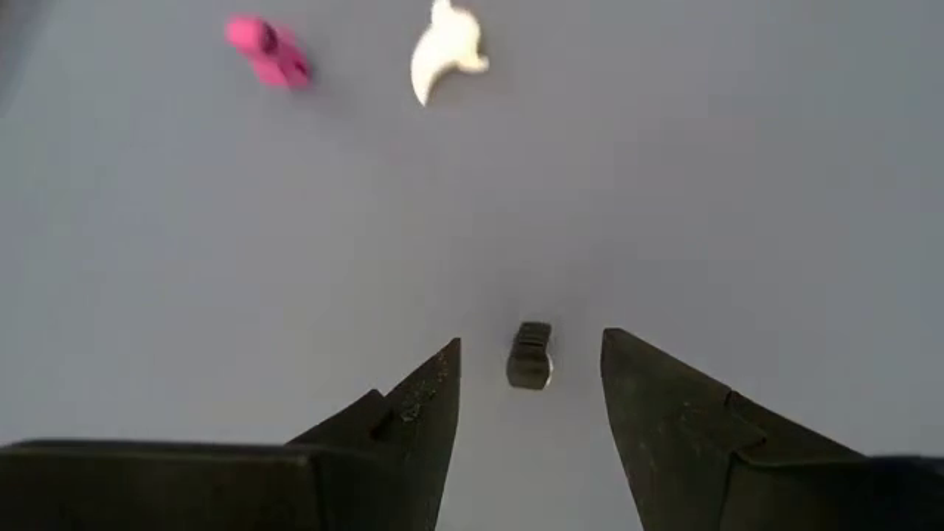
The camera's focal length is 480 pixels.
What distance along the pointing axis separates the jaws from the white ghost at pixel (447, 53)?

3.2 in

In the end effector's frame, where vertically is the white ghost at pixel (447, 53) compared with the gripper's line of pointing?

up 2.7 in

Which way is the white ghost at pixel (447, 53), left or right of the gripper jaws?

left

